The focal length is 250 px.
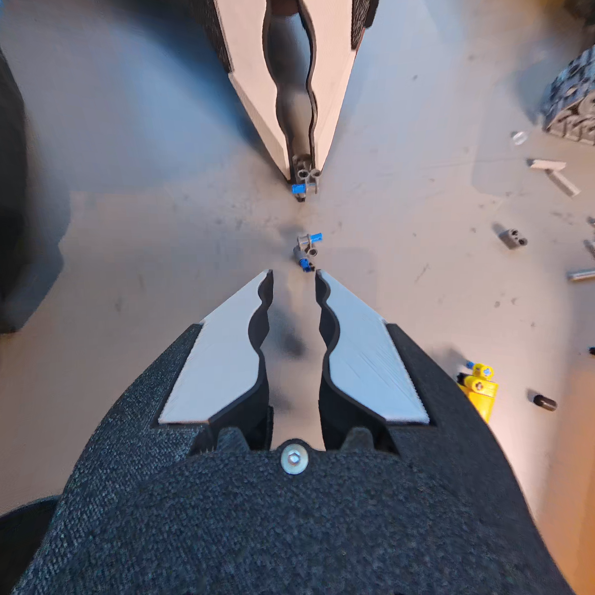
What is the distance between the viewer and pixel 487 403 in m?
0.141

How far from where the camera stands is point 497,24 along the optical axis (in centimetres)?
20.4

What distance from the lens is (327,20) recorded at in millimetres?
122

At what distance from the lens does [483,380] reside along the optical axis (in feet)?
0.467

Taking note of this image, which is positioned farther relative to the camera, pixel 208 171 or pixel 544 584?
pixel 208 171

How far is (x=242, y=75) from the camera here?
0.437ft

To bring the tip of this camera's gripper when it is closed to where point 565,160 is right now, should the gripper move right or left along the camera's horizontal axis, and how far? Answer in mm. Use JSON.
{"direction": "right", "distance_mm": 202}

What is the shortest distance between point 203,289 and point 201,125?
0.122 m

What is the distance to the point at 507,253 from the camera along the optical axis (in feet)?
0.580

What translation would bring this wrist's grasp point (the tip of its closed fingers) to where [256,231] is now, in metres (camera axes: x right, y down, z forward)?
(-0.028, -0.032, 0.021)

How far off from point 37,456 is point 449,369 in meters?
0.260

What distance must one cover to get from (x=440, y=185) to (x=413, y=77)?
0.091 meters

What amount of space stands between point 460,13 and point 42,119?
33.3 centimetres

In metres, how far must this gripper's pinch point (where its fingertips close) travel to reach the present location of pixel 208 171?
0.102

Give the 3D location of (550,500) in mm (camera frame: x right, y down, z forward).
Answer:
(157, 126, 155)

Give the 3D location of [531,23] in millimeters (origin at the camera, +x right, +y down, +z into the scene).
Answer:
(192, -225, 205)

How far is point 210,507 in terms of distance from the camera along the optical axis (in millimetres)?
45

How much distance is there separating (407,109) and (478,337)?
17.5 cm

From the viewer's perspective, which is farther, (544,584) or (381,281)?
(381,281)

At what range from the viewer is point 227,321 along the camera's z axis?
0.095 m

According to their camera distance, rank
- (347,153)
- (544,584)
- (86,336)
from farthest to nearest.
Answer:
1. (347,153)
2. (86,336)
3. (544,584)

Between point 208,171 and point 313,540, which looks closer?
point 313,540

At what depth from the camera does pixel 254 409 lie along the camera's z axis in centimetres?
7.1

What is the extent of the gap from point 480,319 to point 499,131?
0.146 meters

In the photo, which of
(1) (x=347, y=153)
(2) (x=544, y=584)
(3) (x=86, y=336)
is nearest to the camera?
(2) (x=544, y=584)

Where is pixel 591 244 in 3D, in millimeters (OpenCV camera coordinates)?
(208, -38, 177)

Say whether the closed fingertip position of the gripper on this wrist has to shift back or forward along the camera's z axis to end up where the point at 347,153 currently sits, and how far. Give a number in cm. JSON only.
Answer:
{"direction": "forward", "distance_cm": 3.1}
